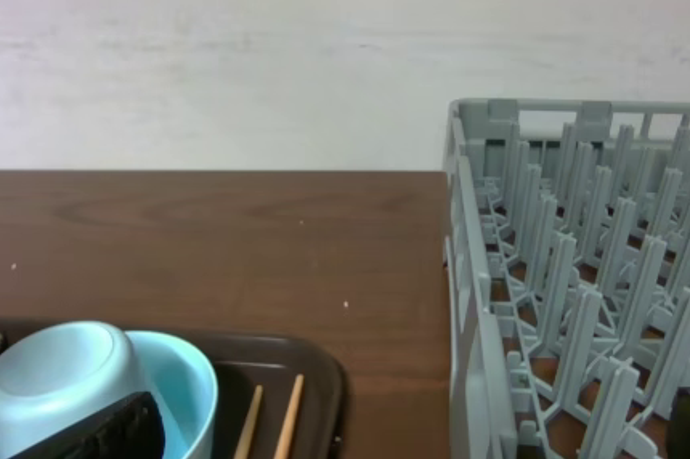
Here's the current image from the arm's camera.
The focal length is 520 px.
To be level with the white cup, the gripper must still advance 0.098m.
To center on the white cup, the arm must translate left.
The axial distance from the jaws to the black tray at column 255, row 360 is 0.205m.
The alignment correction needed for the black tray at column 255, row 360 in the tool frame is 0.097m left and 0.138m down.
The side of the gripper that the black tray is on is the left.
